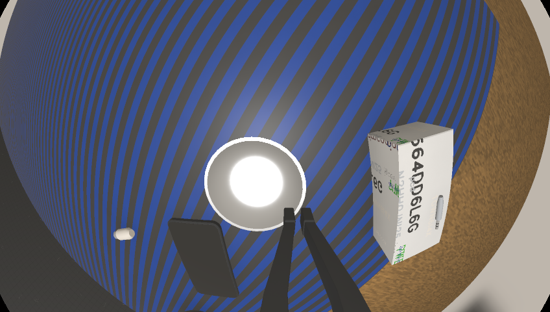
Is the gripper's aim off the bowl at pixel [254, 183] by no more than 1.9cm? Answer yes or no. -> No
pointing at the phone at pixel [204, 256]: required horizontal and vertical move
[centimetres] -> Left by 10.9cm; down by 9.6cm
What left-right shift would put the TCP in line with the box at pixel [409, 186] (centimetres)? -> Right by 9.2cm
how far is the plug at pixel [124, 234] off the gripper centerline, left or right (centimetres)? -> Left by 24.0cm
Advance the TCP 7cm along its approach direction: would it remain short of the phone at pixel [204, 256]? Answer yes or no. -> No
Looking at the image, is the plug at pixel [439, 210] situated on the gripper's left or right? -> Right
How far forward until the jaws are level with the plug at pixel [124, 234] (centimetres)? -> Roughly 3.5cm
